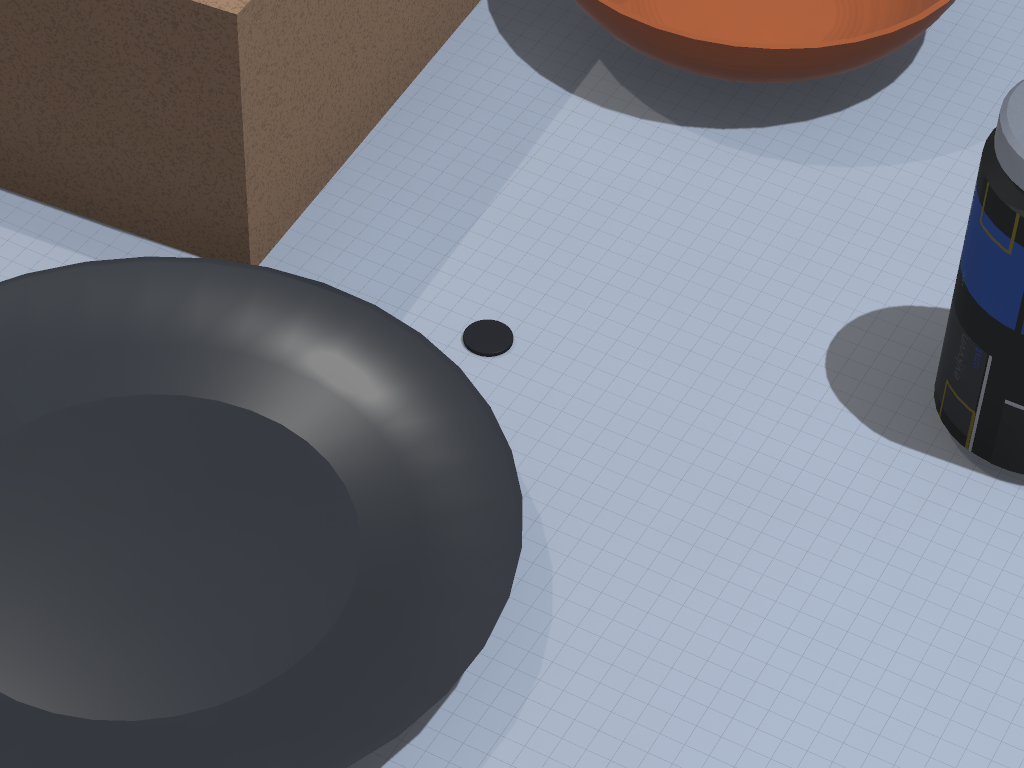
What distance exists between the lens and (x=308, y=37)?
93.3 centimetres

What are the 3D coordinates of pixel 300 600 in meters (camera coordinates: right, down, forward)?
(-0.070, 0.072, 0.833)

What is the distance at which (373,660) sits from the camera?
2.645 ft

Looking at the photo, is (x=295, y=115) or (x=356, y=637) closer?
(x=356, y=637)

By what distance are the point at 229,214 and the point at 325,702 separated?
0.734 ft

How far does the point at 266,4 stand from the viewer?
0.891m

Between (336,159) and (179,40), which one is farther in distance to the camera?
(336,159)

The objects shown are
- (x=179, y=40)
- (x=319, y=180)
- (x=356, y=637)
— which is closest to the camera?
(x=356, y=637)

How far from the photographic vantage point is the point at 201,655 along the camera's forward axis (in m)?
0.815

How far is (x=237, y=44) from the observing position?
88.1 cm

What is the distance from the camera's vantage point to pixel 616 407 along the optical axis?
90.9 cm

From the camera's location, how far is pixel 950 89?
105.2 cm

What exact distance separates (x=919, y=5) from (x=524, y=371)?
267 mm

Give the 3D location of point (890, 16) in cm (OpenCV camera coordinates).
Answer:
(16.1, -15.6, 106.9)

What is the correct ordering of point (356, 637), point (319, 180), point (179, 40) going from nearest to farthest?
point (356, 637) < point (179, 40) < point (319, 180)

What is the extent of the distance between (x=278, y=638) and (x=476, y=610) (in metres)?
0.066

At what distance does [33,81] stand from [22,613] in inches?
8.68

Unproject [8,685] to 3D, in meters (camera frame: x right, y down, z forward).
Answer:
(-0.161, 0.096, 0.804)

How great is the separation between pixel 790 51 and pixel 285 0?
207 millimetres

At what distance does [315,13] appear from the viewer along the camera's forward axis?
3.059ft

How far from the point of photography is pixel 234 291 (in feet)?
3.019

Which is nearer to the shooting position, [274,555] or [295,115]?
[274,555]

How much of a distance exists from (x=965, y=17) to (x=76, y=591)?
19.00 inches
